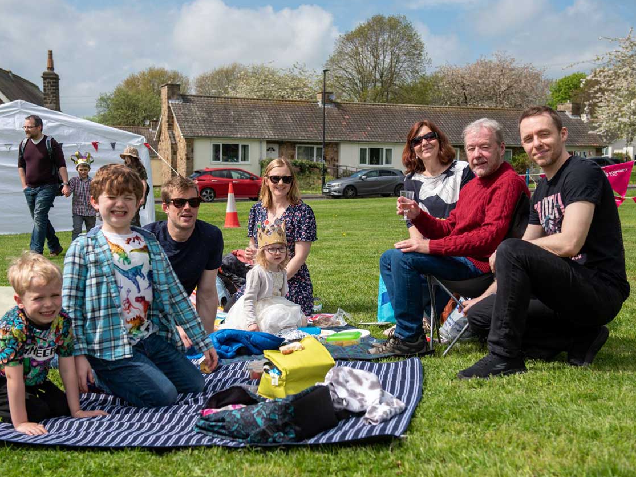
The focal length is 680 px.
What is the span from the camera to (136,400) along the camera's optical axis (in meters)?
3.68

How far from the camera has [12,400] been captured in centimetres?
323

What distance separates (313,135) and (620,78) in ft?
63.5

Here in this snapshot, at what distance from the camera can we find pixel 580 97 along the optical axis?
74292 mm

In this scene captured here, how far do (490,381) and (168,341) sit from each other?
184 centimetres

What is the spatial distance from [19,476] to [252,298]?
268 centimetres

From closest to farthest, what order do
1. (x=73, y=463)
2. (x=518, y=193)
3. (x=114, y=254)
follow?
(x=73, y=463)
(x=114, y=254)
(x=518, y=193)

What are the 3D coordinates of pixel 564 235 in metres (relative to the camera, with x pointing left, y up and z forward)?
(-1.39, 0.01, 3.85)

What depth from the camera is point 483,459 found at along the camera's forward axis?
2802mm

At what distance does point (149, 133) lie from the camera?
5106cm

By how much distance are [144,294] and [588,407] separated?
2370mm

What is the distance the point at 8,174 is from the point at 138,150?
128 inches

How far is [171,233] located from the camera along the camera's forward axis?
4639 millimetres

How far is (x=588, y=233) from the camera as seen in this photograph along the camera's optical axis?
12.9 ft

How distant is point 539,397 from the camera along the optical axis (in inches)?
139

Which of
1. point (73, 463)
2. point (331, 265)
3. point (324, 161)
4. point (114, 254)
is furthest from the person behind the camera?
point (324, 161)

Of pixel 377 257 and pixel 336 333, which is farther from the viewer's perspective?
pixel 377 257

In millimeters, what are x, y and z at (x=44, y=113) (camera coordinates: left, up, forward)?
(5722, 2605, 14254)

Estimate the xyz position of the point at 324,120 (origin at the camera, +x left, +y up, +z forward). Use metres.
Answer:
(-0.42, 7.18, 41.64)

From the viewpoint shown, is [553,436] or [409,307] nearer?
[553,436]

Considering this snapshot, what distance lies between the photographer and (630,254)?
33.6 feet

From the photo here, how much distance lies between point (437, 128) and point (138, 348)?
8.93ft
